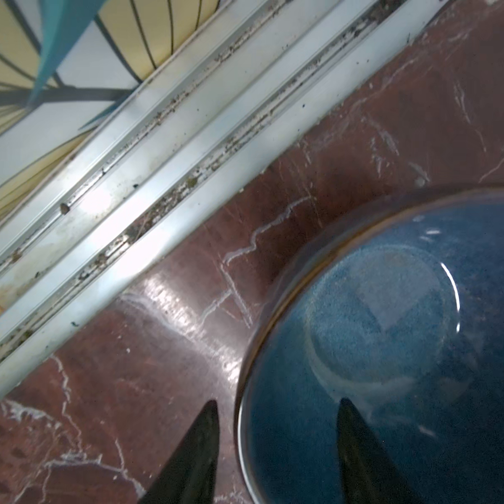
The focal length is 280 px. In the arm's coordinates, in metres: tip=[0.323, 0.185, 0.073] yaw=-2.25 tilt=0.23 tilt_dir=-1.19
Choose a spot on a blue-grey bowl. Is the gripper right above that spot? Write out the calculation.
Blue-grey bowl: pixel (469, 310)
Where the gripper would land: (262, 320)
Error right in the image ≈ 0.101 m
Error up in the image ≈ 0.011 m
Image right, in the arm's axes = (cos(yaw), sin(yaw)) = (cos(-2.25), sin(-2.25)) = (-0.628, -0.778)
Image up, in the arm's axes = (-sin(yaw), cos(yaw)) = (0.778, -0.628)
Move = error right × image right + error up × image up = 0.101 × (-0.628, -0.778) + 0.011 × (0.778, -0.628) = (-0.055, -0.085) m
Goal = tip + move = (0.323, 0.185) + (-0.055, -0.085) = (0.268, 0.100) m
Distance to move = √((-0.055)² + (-0.085)²) = 0.101 m
Lined up (within 0.02 m)? 0.101 ≥ 0.02, so no
